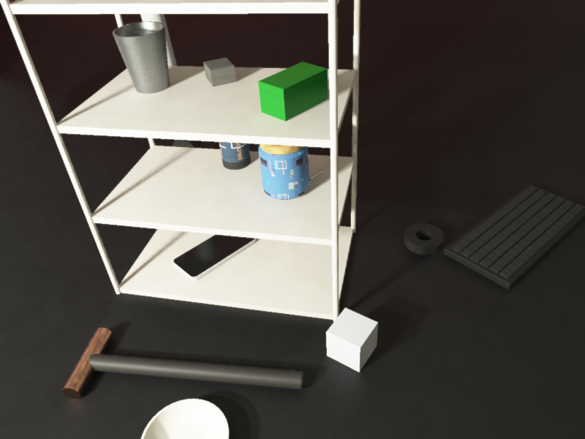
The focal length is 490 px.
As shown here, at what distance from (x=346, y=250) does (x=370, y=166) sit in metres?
0.320

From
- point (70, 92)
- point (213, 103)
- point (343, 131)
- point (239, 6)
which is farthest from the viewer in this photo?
point (70, 92)

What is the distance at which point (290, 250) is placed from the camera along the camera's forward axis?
0.929 m

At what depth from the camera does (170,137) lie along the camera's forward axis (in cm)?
65.3

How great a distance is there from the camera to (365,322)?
0.724m

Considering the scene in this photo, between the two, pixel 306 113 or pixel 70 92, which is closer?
pixel 306 113

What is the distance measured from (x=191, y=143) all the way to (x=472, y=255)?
0.625m

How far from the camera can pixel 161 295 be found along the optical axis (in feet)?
2.829

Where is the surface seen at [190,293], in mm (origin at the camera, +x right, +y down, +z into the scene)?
(-177, 129, 855)

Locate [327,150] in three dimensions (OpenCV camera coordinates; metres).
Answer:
(0.087, -0.174, 1.240)

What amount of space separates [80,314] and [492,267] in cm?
71.5

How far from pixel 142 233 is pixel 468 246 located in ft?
2.102

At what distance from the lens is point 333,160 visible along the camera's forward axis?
0.615 m

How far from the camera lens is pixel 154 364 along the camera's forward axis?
2.375 ft

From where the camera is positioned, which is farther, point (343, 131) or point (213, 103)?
point (343, 131)

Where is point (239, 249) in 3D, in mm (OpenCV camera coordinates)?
(-100, 57, 929)

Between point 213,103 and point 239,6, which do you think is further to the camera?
point 213,103

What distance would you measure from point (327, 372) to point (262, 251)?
11.32 inches

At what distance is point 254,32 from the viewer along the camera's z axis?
6.729 ft

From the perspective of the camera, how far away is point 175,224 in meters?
0.752

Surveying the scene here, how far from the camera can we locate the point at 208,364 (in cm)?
71.9

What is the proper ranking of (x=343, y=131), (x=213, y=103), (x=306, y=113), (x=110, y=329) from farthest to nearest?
1. (x=343, y=131)
2. (x=110, y=329)
3. (x=213, y=103)
4. (x=306, y=113)

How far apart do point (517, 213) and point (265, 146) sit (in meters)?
0.542
